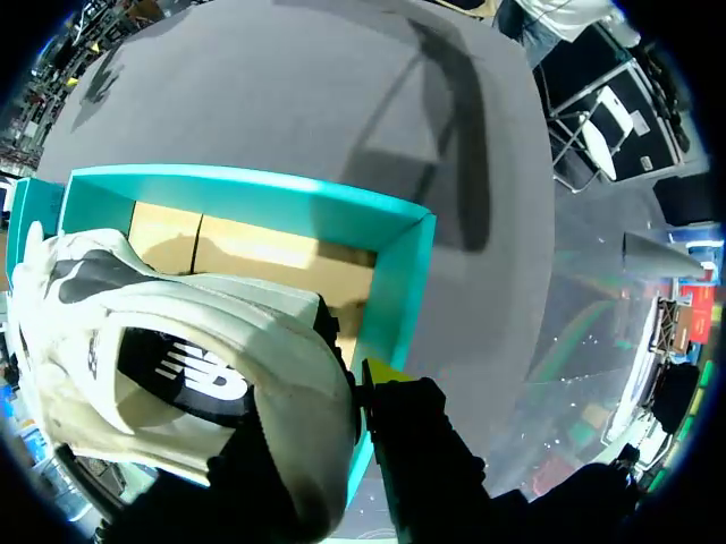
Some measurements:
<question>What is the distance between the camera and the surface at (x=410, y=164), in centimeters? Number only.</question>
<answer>26.7</answer>
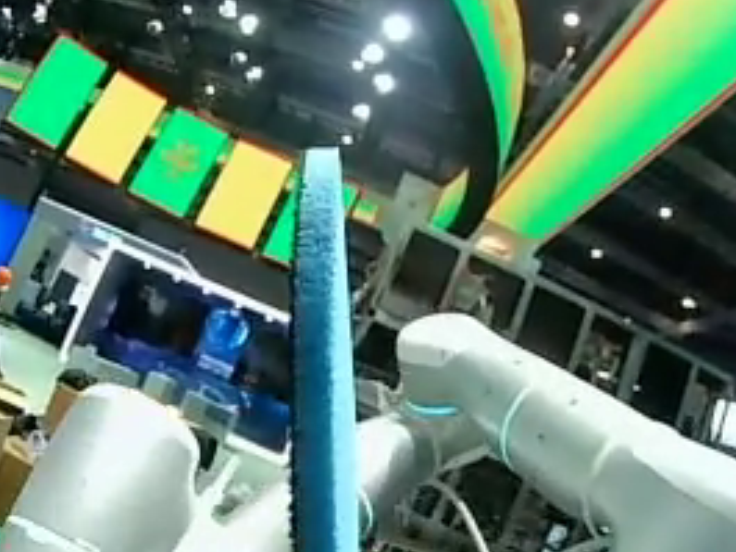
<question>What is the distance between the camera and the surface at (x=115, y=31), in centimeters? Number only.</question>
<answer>717.2</answer>
